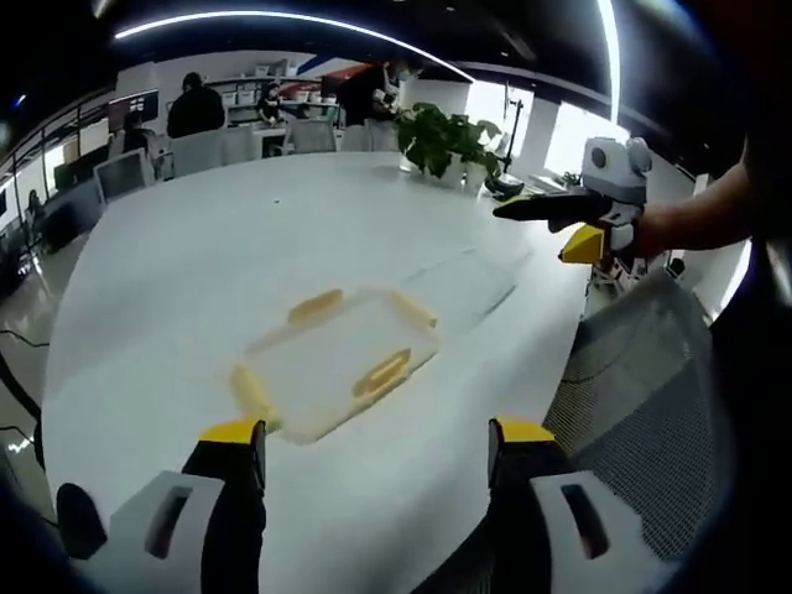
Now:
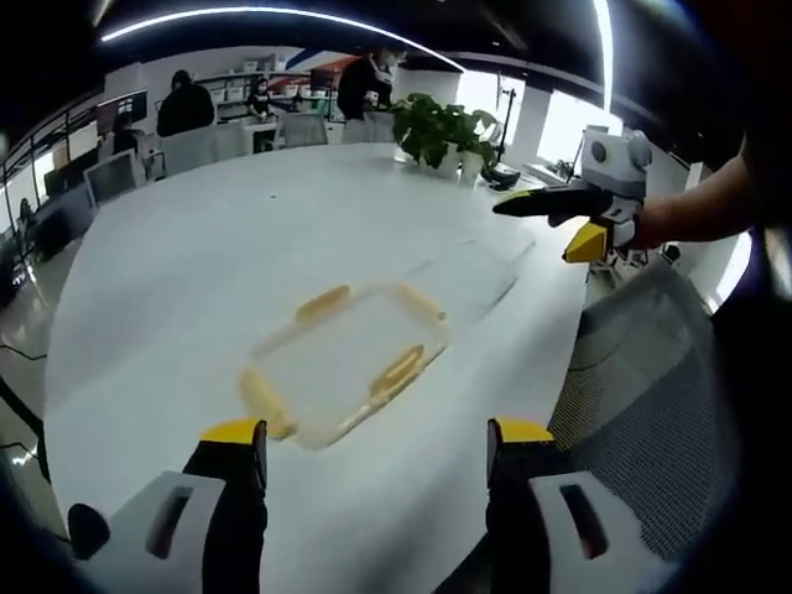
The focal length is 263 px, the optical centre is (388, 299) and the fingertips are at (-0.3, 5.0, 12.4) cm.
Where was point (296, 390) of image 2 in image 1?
[285, 387]
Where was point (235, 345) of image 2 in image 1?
[229, 344]
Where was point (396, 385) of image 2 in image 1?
[381, 387]
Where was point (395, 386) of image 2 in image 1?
[380, 389]
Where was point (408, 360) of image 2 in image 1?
[393, 364]
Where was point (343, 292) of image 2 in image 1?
[336, 296]
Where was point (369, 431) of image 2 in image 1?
[353, 430]
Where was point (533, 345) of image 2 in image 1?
[532, 355]
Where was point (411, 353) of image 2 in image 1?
[396, 356]
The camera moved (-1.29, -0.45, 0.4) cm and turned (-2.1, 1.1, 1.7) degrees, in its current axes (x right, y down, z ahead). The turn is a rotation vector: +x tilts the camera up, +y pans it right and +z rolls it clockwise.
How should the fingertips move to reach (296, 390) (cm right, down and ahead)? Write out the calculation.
Match in image 1: (285, 387)
Lens distortion: too large to triangulate
Estimated depth ≈ 19.3 cm
Right of the camera ≈ -7.3 cm
Down from the camera ≈ 7.3 cm
From the fingertips = (right, down, depth) - fingertips = (-7.3, 7.3, 19.3) - (-0.3, 5.0, 12.4) = (-7.0, 2.3, 6.9) cm
If I closed now, would that point be between the fingertips? no
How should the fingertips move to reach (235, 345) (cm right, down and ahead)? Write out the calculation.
Match in image 1: (229, 344)
Lens distortion: too large to triangulate
Estimated depth ≈ 21.2 cm
Right of the camera ≈ -14.2 cm
Down from the camera ≈ 4.3 cm
From the fingertips = (right, down, depth) - fingertips = (-14.2, 4.3, 21.2) - (-0.3, 5.0, 12.4) = (-13.9, -0.7, 8.8) cm
If I closed now, would that point be between the fingertips? no
